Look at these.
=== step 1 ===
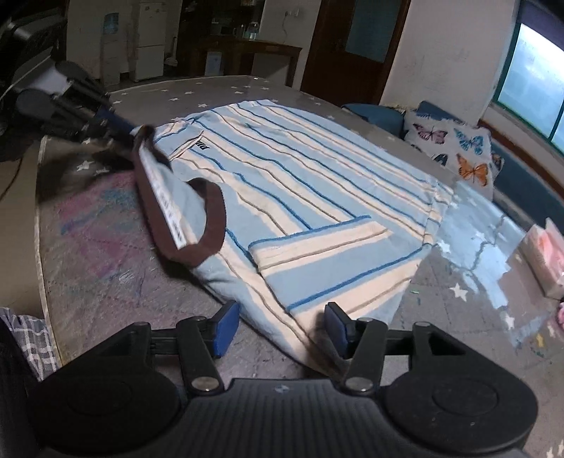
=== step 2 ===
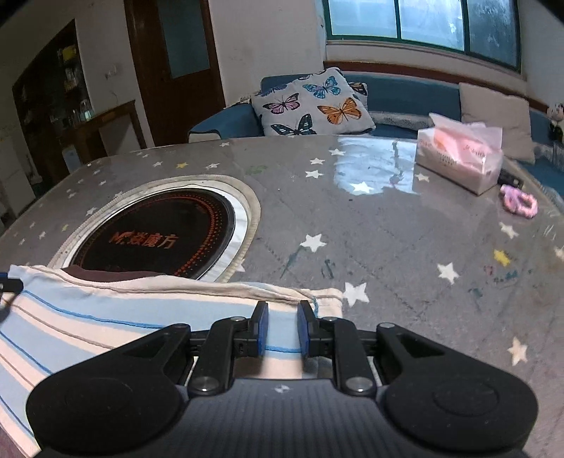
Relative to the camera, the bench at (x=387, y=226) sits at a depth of 247 mm.
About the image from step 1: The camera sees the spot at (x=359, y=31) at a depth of 1820 mm.
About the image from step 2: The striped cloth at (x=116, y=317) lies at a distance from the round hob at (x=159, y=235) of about 137 mm.
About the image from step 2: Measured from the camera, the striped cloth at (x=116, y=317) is 166 mm away.
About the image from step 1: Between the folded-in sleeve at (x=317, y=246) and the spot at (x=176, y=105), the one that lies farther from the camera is the spot at (x=176, y=105).
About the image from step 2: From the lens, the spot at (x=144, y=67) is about 1754 mm away.
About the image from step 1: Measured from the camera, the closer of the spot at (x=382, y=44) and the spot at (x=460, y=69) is the spot at (x=460, y=69).
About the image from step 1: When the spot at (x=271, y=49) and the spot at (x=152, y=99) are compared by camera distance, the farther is the spot at (x=271, y=49).
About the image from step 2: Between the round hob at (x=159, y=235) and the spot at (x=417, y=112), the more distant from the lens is the spot at (x=417, y=112).
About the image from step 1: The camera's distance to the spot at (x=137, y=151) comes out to 210 mm.
